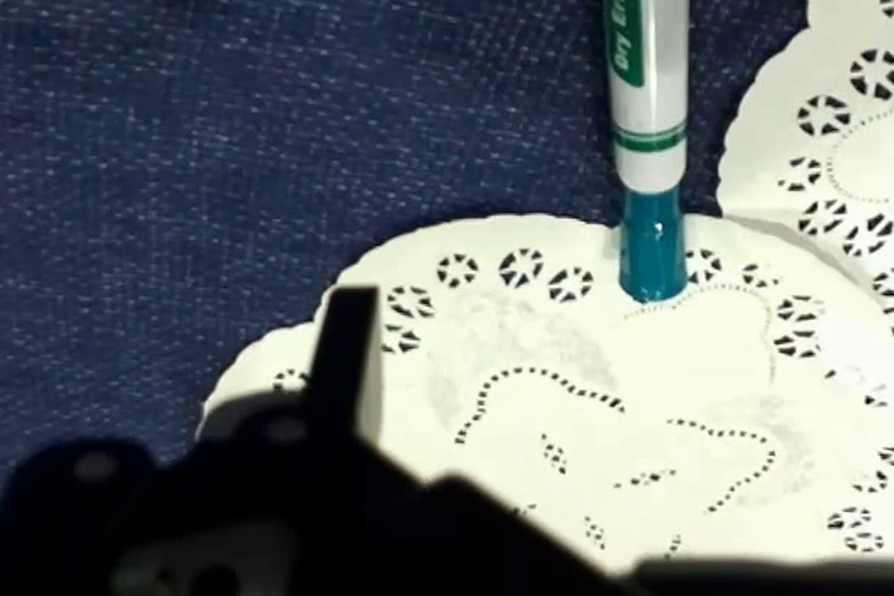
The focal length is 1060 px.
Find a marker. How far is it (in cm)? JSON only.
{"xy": [651, 31], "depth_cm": 22.5}
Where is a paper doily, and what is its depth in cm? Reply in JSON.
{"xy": [601, 392], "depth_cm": 31.5}
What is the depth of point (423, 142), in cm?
25.7
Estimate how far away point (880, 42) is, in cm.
24.4
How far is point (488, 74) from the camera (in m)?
0.245
